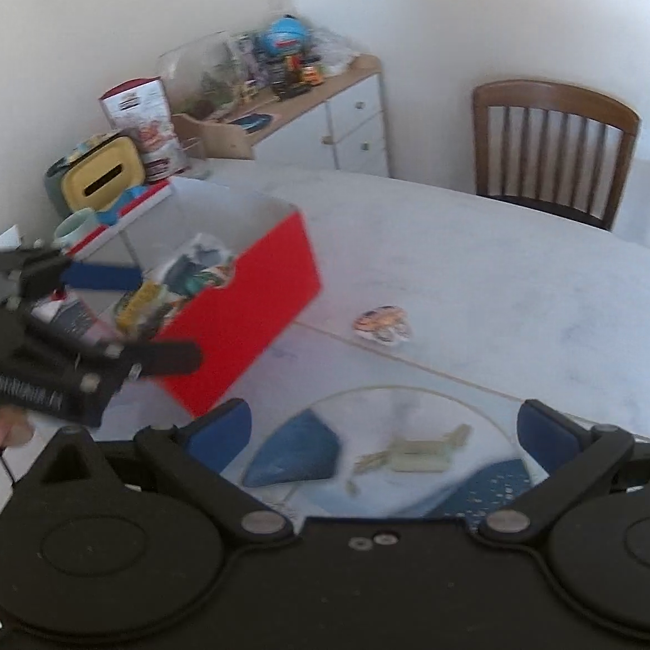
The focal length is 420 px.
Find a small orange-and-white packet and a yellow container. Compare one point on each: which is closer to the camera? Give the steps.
Small orange-and-white packet: pixel (382, 322), depth ≈ 39.4 cm
Yellow container: pixel (101, 180), depth ≈ 64.3 cm
Comparison: 39.4 < 64.3
Answer: small orange-and-white packet
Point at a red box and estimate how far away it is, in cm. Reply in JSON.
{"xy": [246, 316], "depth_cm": 38.4}
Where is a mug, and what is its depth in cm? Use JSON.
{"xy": [73, 227], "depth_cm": 57.9}
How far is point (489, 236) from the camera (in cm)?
52.0
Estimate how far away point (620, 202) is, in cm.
100.1
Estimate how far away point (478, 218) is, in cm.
54.8
